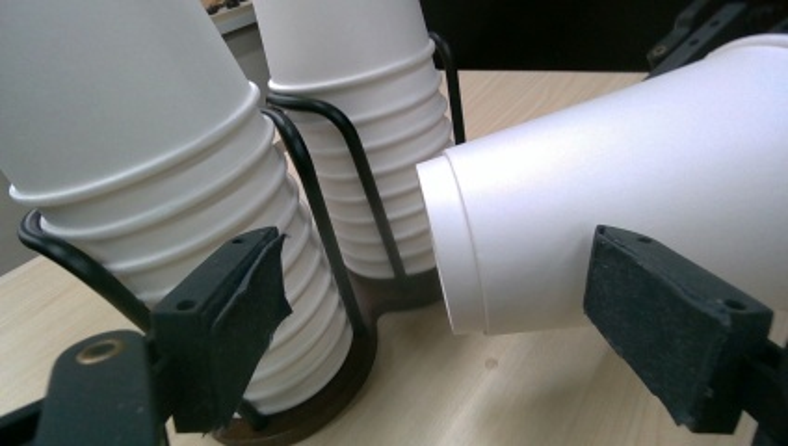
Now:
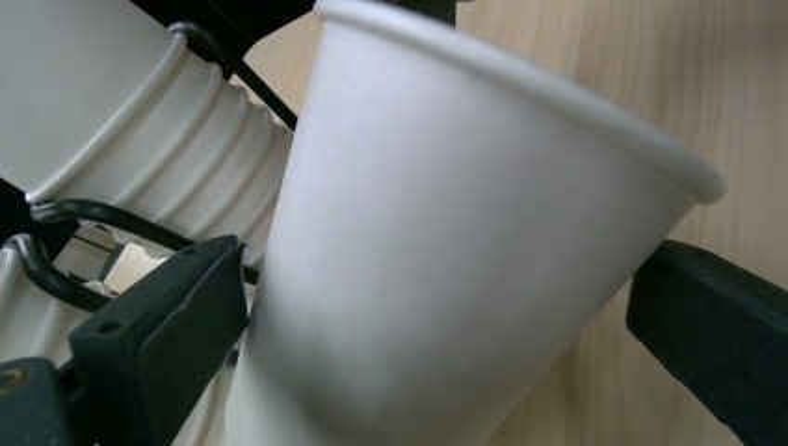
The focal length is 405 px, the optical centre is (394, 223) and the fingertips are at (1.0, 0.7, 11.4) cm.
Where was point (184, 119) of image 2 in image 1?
[411, 96]
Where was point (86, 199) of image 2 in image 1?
[334, 106]
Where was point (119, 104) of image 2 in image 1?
[387, 64]
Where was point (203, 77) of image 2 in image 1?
[431, 78]
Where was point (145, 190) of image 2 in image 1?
[370, 123]
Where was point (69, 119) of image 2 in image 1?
[361, 53]
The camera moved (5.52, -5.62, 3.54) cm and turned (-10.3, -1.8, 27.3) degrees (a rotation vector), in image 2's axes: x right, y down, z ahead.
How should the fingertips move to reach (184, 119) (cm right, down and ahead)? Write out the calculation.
Match in image 1: (411, 96)
Lens distortion: small
Corrected for the turn = (411, 96) rotated by (10.3, 1.8, -27.3) degrees = (342, 17)
Shift in x = 342 - 184 = 158 px
Pixels from centre = 342 - 394 = -52 px
Depth = (focal length × move right - pixels from centre × move ahead) / shift = (405 × 5.52 - (-52) × 3.54) / 158 = (2235.6 - (-184.08)) / 158 = 2419.68 / 158 = 15.3 cm
Right of the camera = (x - centre x) × depth / focal length = (184 - 394) × 15.3 / 405 = -7.9 cm
Down from the camera = (y - centre y) × depth / focal length = (119 - 223) × 15.3 / 405 = -3.9 cm
From the fingertips = (right, down, depth) - fingertips = (-7.9, -3.9, 15.3) - (1.0, 0.7, 11.4) = (-8.9, -4.6, 3.9) cm
Is that point where the fingertips would close? no
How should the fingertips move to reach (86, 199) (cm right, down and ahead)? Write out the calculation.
Match in image 1: (334, 106)
Lens distortion: small
Corrected for the turn = (334, 106) rotated by (10.3, 1.8, -27.3) degrees = (276, 67)
Shift in x = 276 - 86 = 190 px
Pixels from centre = 276 - 394 = -118 px
Depth = (focal length × move right - pixels from centre × move ahead) / shift = (405 × 5.52 - (-118) × 3.54) / 190 = (2235.6 - (-417.72)) / 190 = 2653.32 / 190 = 14.0 cm
Right of the camera ≈ -10.8 cm
Down from the camera ≈ -0.8 cm
From the fingertips = (right, down, depth) - fingertips = (-10.8, -0.8, 14.0) - (1.0, 0.7, 11.4) = (-11.8, -1.5, 2.6) cm
Is that point where the fingertips would close? no
